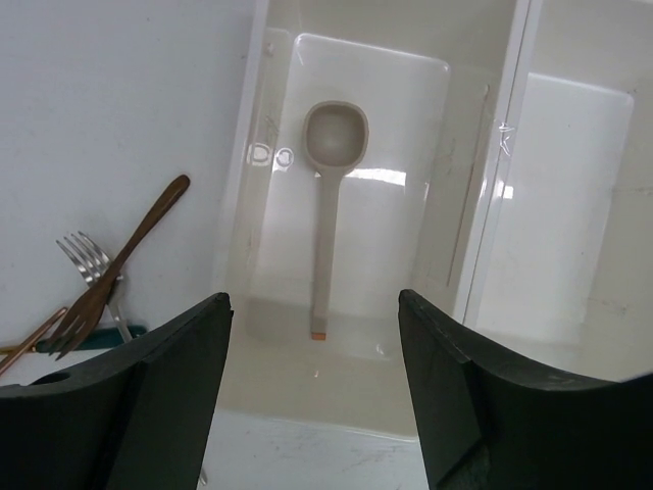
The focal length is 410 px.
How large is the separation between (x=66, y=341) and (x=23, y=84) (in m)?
0.197

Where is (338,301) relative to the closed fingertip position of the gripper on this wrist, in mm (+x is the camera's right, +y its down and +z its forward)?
(13, 23, 166)

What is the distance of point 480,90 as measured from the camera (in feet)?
0.791

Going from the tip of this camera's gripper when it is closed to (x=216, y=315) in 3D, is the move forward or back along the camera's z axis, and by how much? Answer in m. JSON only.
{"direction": "back", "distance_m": 0.020}

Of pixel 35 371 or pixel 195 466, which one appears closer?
pixel 195 466

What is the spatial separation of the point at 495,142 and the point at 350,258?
13.7cm

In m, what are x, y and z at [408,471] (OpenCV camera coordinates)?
(0.067, 0.185, 0.333)

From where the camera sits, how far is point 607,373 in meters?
0.290

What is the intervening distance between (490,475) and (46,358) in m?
0.356

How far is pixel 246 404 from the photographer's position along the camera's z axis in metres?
0.236

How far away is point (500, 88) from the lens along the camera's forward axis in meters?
0.215

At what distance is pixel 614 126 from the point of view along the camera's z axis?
1.011ft

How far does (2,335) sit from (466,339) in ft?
1.203

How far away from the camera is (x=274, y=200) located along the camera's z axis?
1.009 feet

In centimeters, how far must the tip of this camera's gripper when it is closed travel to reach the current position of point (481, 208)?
12.0

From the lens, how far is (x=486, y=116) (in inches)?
8.92

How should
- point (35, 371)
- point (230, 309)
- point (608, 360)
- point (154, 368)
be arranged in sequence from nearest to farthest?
point (154, 368) → point (230, 309) → point (608, 360) → point (35, 371)

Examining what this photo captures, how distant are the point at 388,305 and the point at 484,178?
13.4 cm

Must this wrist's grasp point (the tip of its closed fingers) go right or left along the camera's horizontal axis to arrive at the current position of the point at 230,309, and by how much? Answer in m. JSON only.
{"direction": "left", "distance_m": 0.031}

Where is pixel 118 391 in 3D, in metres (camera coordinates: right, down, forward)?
(-0.037, 0.025, 0.070)

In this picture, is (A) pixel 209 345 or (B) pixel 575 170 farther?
(B) pixel 575 170

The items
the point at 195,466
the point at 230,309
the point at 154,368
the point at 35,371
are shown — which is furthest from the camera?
the point at 35,371

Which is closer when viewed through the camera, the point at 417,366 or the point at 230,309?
the point at 417,366

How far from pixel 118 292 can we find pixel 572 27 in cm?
36.1

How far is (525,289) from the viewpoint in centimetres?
31.9

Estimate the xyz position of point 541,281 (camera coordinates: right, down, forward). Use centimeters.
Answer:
(16.9, 2.6, 31.8)

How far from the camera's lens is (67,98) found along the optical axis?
0.300 m
